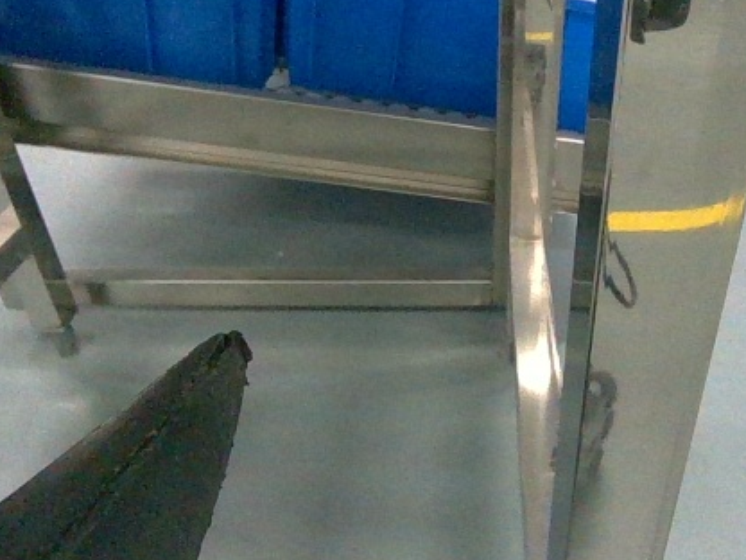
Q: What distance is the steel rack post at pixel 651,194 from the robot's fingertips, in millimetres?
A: 102
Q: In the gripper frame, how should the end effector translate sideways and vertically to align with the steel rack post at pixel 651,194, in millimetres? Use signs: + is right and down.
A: 40, 26
